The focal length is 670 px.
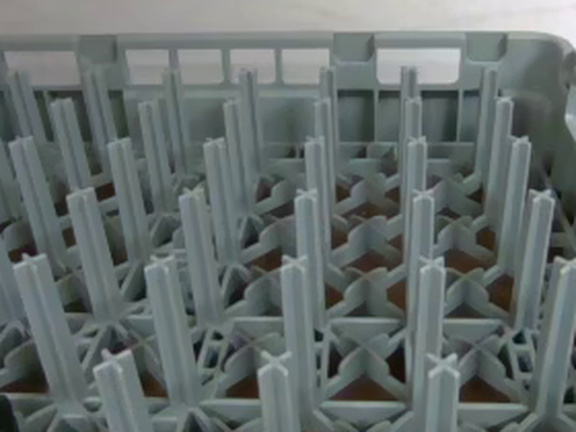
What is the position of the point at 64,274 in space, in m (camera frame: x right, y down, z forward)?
(-0.128, 0.033, 0.400)

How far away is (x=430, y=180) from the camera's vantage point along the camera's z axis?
458mm

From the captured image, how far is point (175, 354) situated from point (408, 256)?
0.146 m

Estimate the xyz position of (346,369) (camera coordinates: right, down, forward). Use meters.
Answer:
(0.028, 0.071, 0.314)

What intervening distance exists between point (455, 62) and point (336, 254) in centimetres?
19.0

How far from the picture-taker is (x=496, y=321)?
0.332 m

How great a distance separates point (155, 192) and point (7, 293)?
11.2 cm

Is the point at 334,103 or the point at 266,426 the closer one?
the point at 266,426

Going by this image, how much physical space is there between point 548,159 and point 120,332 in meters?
0.302

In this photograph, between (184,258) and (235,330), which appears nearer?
(235,330)

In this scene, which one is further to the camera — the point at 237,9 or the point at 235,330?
the point at 237,9

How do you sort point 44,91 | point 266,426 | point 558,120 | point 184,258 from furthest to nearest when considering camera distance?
point 44,91 > point 558,120 > point 184,258 > point 266,426

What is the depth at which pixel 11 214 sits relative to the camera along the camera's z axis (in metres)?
0.457

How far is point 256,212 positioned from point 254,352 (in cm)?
12.8

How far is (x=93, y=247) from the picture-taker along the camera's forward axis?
0.334m

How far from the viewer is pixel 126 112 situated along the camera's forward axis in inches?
19.70

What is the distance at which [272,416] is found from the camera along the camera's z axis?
0.225 meters

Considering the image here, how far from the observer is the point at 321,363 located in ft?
1.048

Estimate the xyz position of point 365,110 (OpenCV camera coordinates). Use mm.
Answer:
(58, -79, 492)

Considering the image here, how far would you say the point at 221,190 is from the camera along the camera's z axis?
15.48 inches

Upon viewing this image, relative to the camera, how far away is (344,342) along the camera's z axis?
332 millimetres

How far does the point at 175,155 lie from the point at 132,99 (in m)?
0.057

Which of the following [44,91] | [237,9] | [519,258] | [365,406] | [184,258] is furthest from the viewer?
[237,9]
